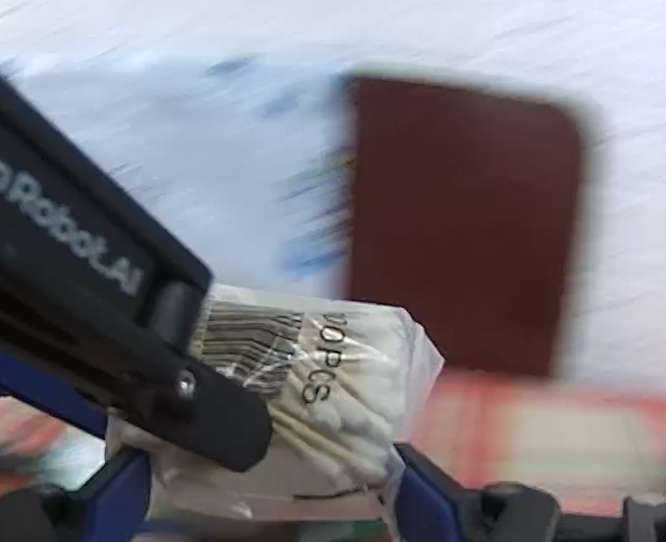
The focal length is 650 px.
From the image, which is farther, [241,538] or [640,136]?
[640,136]

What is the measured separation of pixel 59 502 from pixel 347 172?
1.465 feet

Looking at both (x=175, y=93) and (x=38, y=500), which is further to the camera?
(x=175, y=93)

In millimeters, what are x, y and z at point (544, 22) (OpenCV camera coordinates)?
(179, -207, 496)

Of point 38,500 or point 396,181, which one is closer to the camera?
point 38,500

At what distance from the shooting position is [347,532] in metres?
0.30

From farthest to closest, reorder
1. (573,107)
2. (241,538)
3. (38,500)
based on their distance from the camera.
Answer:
(573,107)
(241,538)
(38,500)

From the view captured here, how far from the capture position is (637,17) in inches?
18.98

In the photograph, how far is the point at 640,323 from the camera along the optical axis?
0.53 metres

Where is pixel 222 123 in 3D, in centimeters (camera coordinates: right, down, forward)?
(-9.0, -12.4, 52.9)

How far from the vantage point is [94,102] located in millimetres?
542

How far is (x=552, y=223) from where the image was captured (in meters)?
0.51

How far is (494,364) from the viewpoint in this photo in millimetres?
532

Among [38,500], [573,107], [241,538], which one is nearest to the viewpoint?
[38,500]

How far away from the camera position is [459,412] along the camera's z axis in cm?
44.1

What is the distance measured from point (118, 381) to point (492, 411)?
1.257 feet

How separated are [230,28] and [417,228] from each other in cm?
23.4

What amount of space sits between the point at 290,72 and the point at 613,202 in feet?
0.95

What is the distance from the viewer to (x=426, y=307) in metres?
0.53

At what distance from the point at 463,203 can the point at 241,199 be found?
183 mm

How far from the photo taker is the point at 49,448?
0.35 m

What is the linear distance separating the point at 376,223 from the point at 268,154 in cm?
10.5

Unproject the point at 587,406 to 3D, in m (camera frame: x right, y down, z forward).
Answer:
(0.191, 0.098, 0.452)
